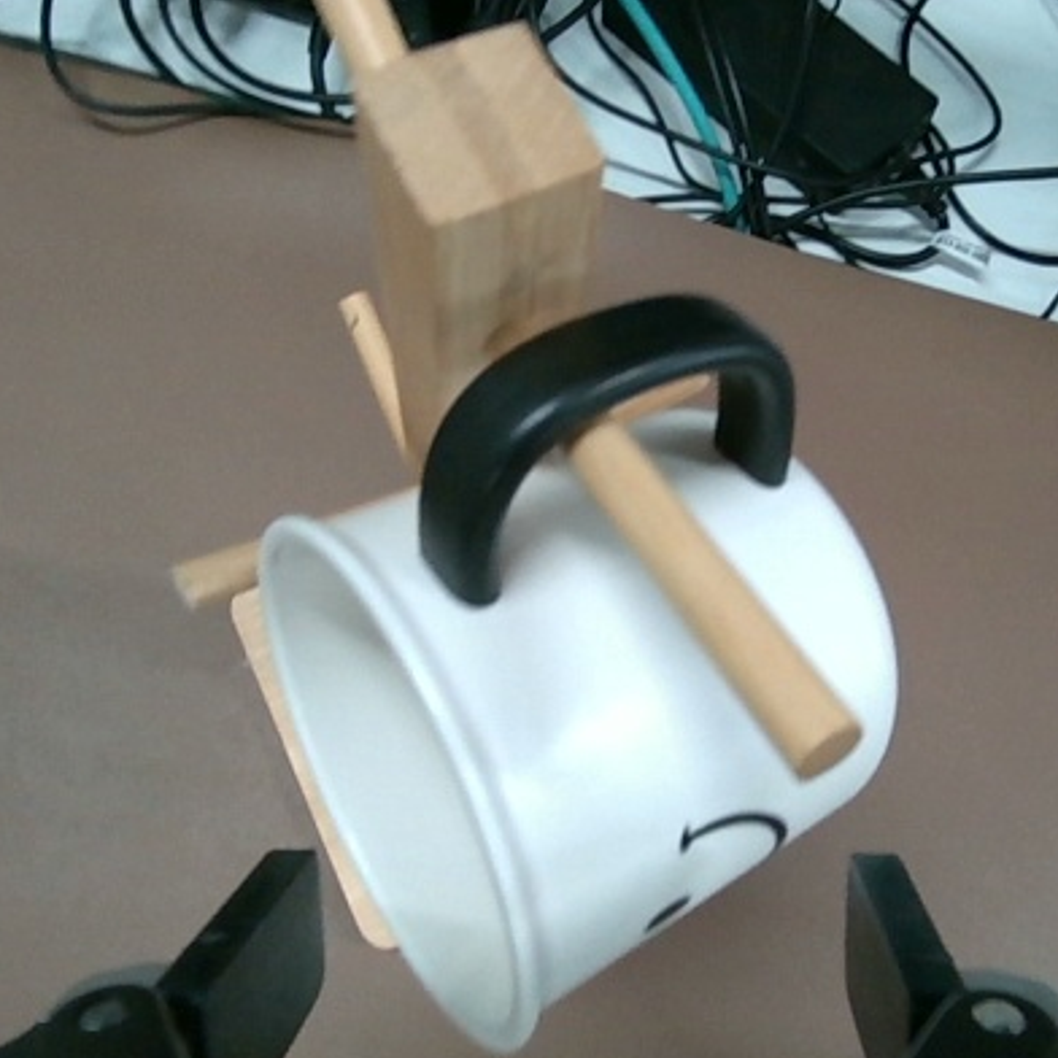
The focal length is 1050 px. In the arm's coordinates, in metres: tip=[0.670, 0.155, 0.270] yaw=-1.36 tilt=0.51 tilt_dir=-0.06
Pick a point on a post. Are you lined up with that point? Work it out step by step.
Post: pixel (479, 219)
Where the gripper would land: (582, 922)
Offset right in the picture ≈ -0.019 m
Offset up in the picture ≈ 0.079 m
Picture right, in the arm's axes = (cos(yaw), sin(yaw)) = (cos(-1.36), sin(-1.36)) = (0.209, -0.978)
Picture up, in the arm's axes = (-sin(yaw), cos(yaw)) = (0.978, 0.209)
Move = offset right * picture right + offset up * picture up = -0.019 * (0.209, -0.978) + 0.079 * (0.978, 0.209) = (0.073, 0.035) m
New position = tip + move = (0.670, 0.155) + (0.073, 0.035) = (0.743, 0.190) m
Distance to move = sqrt(0.073^2 + 0.035^2) = 0.081 m
Lined up (within 0.02 m)? 0.081 >= 0.02, so no
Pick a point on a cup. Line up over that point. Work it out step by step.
Cup: pixel (587, 732)
Where the gripper would land: (582, 922)
Offset right in the picture ≈ -0.002 m
Offset up in the picture ≈ 0.025 m
Picture right, in the arm's axes = (cos(yaw), sin(yaw)) = (cos(-1.36), sin(-1.36)) = (0.209, -0.978)
Picture up, in the arm's axes = (-sin(yaw), cos(yaw)) = (0.978, 0.209)
Move = offset right * picture right + offset up * picture up = -0.002 * (0.209, -0.978) + 0.025 * (0.978, 0.209) = (0.024, 0.007) m
New position = tip + move = (0.670, 0.155) + (0.024, 0.007) = (0.694, 0.162) m
Distance to move = sqrt(0.024^2 + 0.007^2) = 0.025 m
Lined up already (within 0.02 m)? 0.025 >= 0.02, so no
